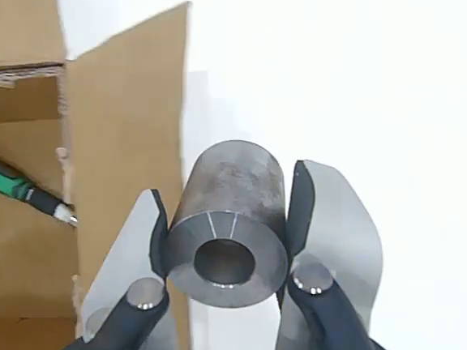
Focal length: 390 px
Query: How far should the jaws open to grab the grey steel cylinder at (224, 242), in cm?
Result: Somewhere near 3.1 centimeters.
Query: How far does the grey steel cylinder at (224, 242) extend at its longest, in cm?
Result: Around 5.4 centimeters, longest side.
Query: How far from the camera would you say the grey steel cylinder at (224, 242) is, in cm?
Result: 11.7 centimeters, roughly.
